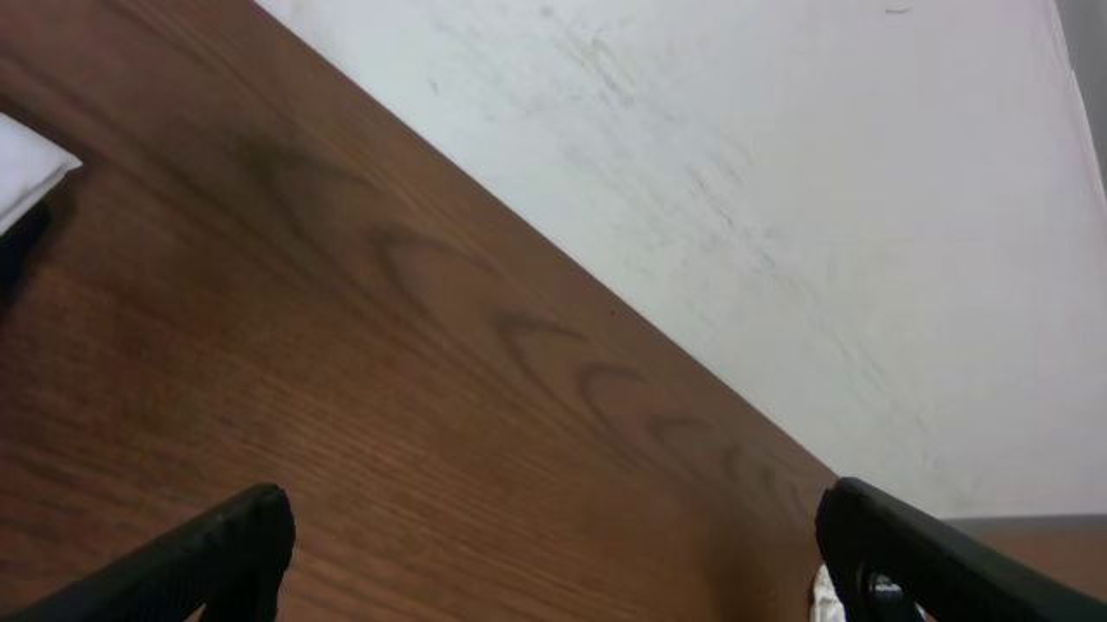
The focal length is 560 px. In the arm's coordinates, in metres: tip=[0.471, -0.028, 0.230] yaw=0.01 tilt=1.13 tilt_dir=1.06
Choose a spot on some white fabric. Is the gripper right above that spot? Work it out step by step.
White fabric: at (37, 161)
Where the gripper would land: (151, 545)
Error right in the picture ≈ -0.085 m
Error up in the picture ≈ 0.125 m
Picture right, in the arm's axes = (cos(yaw), sin(yaw)) = (cos(0.01), sin(0.01)) = (1.000, 0.010)
Picture up, in the arm's axes = (-sin(yaw), cos(yaw)) = (-0.010, 1.000)
Move = error right × picture right + error up × picture up = -0.085 × (1.000, 0.010) + 0.125 × (-0.010, 1.000) = (-0.086, 0.124) m
Target = tip + move = (0.471, -0.028) + (-0.086, 0.124) = (0.385, 0.096) m
Distance to move = √((-0.086)² + 0.124²) = 0.151 m
Lined up (within 0.02 m)? 0.151 ≥ 0.02, so no
